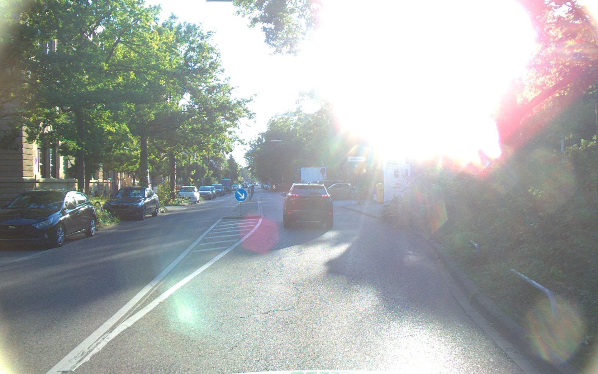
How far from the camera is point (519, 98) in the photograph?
14648 mm

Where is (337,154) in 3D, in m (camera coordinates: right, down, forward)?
(3.20, -2.66, 47.99)

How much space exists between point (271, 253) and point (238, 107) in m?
28.8

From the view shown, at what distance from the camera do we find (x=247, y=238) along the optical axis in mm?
14071

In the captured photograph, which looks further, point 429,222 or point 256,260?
point 429,222

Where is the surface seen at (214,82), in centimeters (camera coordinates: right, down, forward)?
(-761, -816, 4257)

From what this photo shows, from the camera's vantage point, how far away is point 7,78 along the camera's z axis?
17.4m

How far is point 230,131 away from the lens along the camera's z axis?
126 feet

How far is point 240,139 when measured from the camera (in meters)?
38.4

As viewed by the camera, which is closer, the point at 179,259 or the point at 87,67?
the point at 179,259

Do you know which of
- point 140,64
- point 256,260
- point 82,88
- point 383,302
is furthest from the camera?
point 140,64

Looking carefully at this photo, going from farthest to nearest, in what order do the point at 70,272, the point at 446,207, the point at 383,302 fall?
the point at 446,207, the point at 70,272, the point at 383,302

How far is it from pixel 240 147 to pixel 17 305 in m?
32.0

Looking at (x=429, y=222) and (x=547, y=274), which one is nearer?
(x=547, y=274)

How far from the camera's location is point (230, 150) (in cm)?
3848

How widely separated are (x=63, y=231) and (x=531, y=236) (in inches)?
450

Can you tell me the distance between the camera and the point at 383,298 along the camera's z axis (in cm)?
696

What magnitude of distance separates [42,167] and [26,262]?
115ft

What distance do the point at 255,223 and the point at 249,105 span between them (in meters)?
24.3

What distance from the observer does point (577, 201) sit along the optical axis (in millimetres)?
7268

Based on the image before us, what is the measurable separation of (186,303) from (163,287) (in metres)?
1.06

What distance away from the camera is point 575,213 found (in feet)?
22.2

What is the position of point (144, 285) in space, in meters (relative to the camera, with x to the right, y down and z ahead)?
(-2.43, 1.47, 7.63)
